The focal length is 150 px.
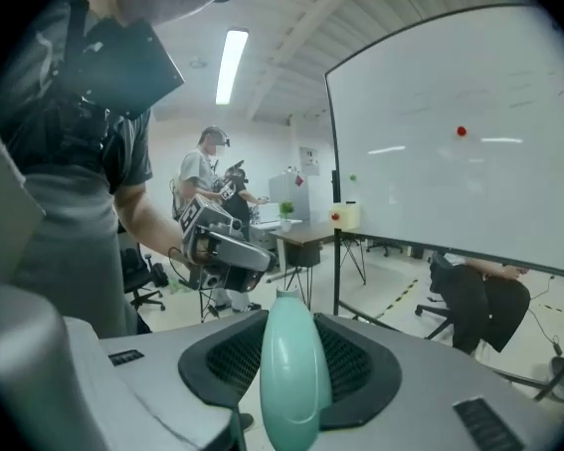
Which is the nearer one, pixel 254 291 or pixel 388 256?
pixel 254 291

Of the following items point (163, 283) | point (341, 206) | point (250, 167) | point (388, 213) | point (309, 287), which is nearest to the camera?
point (388, 213)

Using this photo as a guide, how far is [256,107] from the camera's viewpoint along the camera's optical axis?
2.646m

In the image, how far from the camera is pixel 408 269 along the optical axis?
6.211 ft

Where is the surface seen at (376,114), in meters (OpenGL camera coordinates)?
(0.425, 0.518, -0.535)

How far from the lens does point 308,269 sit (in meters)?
2.583

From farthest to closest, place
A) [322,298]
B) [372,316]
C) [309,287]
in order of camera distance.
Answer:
[309,287], [322,298], [372,316]

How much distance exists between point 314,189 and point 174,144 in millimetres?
3341

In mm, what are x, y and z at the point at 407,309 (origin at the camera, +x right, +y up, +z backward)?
(1310, -867, -1142)

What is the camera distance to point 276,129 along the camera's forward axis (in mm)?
3437

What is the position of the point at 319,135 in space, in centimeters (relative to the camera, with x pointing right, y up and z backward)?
(99.7, 244.6, -370.0)

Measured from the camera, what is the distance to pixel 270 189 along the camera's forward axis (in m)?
3.361

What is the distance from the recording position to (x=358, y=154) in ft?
2.184

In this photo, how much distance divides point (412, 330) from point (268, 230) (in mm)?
1969

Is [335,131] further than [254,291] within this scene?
No

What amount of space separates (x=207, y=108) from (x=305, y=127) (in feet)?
7.848

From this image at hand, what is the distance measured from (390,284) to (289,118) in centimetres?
421.0

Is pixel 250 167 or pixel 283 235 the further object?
pixel 250 167

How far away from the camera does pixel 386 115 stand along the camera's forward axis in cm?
49.8

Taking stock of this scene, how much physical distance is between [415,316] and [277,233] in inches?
66.42

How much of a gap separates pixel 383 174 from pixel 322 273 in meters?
2.063

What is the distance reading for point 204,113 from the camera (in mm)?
2707

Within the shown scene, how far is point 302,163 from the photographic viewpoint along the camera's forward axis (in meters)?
3.552
